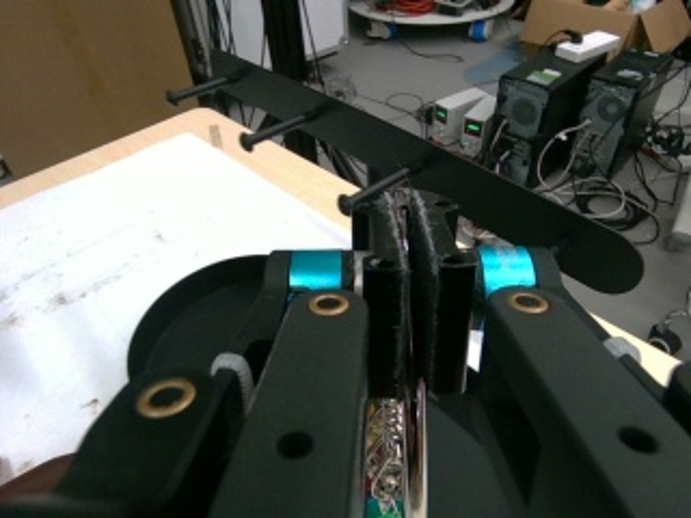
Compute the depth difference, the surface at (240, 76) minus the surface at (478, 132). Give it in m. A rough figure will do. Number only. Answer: -1.3
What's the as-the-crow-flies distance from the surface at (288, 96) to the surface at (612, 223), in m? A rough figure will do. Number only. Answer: 1.4
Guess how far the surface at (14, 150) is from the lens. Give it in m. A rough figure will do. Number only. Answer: 1.6
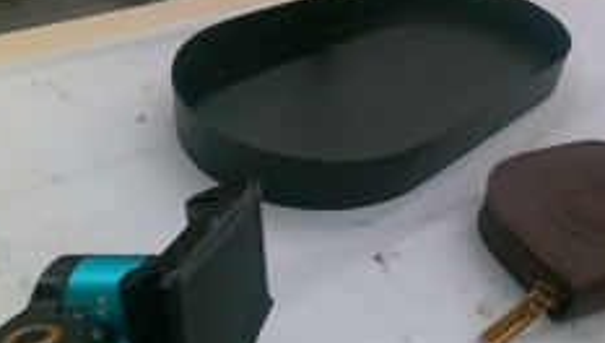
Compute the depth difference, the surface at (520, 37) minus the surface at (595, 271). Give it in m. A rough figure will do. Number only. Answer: 0.2
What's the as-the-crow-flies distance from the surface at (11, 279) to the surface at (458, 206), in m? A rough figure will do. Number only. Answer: 0.2
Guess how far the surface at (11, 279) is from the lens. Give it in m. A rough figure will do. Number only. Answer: 0.2
